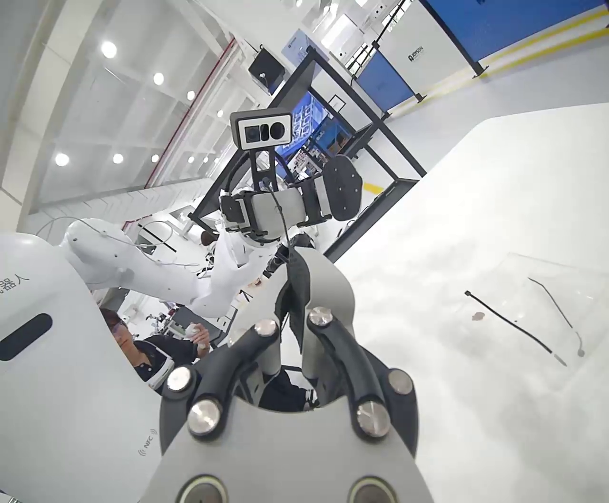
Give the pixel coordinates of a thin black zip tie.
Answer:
(280, 214)

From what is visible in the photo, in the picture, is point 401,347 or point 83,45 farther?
point 83,45

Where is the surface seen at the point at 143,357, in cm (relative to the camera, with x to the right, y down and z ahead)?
(-59.6, 45.2, 89.8)

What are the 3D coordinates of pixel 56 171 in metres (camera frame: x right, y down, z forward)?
(-3.114, -0.946, 2.876)

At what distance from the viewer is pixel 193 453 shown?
52 mm

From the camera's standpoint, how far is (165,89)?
3.446 m

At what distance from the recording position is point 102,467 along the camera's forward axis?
27.7 centimetres

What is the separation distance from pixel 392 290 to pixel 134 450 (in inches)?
18.36

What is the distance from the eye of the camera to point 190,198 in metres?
5.131

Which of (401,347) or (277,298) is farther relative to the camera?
(401,347)

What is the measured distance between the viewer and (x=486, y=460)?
17.1cm

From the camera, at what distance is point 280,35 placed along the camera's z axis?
8.797ft

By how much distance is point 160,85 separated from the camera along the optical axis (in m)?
3.336

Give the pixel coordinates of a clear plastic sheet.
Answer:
(537, 277)

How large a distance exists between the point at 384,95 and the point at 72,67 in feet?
11.069

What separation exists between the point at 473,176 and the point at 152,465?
723 mm

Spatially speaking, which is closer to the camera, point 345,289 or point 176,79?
point 345,289

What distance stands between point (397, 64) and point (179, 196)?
175.99 inches

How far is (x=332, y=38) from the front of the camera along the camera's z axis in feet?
11.745
